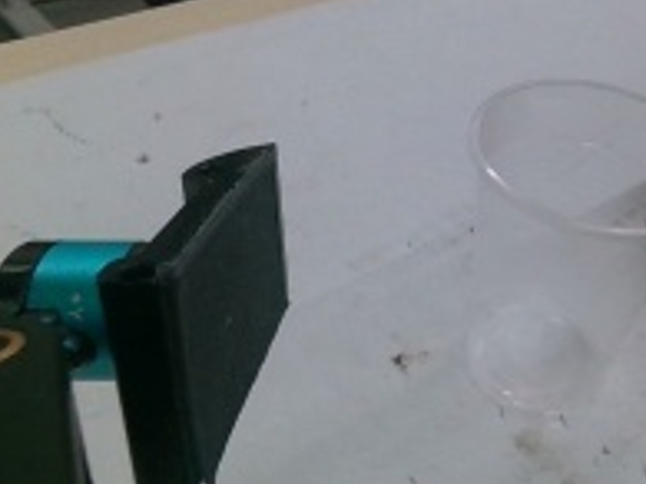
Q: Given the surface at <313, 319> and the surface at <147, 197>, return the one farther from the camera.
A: Farther: the surface at <147, 197>
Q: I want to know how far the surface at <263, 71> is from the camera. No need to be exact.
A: Around 15 inches.
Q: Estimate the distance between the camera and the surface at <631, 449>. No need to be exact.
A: Around 9 inches.
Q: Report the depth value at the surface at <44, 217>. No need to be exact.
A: 12 inches or so.
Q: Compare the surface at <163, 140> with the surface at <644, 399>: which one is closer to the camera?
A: The surface at <644, 399>, it seems.
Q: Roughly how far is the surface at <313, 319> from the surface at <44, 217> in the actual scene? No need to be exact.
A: Estimated: 5 inches.
